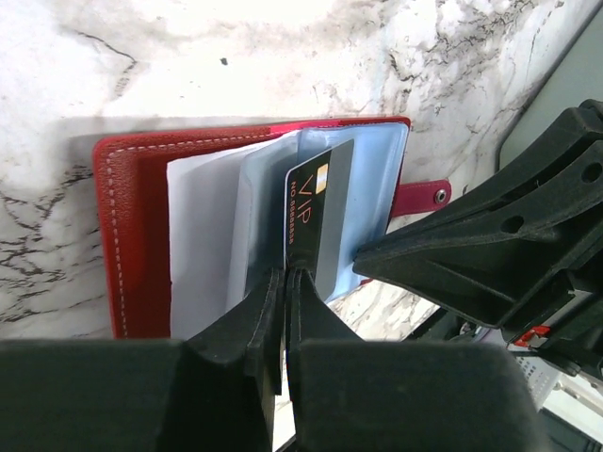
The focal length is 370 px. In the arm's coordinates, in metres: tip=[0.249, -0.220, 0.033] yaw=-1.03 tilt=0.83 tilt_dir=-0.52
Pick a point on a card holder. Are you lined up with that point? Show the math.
Card holder: at (130, 162)
Going straight down, the gripper lands at: (256, 256)
Offset right in the picture ≈ -0.045 m
Offset up in the picture ≈ 0.055 m
Picture right, in the arm's axes = (cos(yaw), sin(yaw)) = (cos(-1.03), sin(-1.03)) = (0.515, -0.857)
Picture up, in the arm's axes = (-sin(yaw), cos(yaw)) = (0.857, 0.515)
Move = offset right · picture right + offset up · picture up = -0.045 · (0.515, -0.857) + 0.055 · (0.857, 0.515) = (0.024, 0.067) m
Goal = tip + move = (0.249, -0.220) + (0.024, 0.067) = (0.273, -0.153) m
Distance to move = √(0.024² + 0.067²) = 0.071 m
Lined up (within 0.02 m)? 0.071 ≥ 0.02, so no
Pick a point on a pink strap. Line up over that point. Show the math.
Pink strap: at (419, 197)
Going straight down, the gripper lands at: (256, 256)
Offset right in the picture ≈ 0.119 m
Offset up in the picture ≈ -0.004 m
Picture right, in the arm's axes = (cos(yaw), sin(yaw)) = (cos(-1.03), sin(-1.03)) = (0.515, -0.857)
Picture up, in the arm's axes = (-sin(yaw), cos(yaw)) = (0.857, 0.515)
Move = offset right · picture right + offset up · picture up = 0.119 · (0.515, -0.857) + (-0.004) · (0.857, 0.515) = (0.058, -0.104) m
Goal = tip + move = (0.249, -0.220) + (0.058, -0.104) = (0.307, -0.324) m
Distance to move = √(0.058² + (-0.104)²) = 0.119 m
Lined up to begin with (within 0.02 m)? 0.119 ≥ 0.02, so no
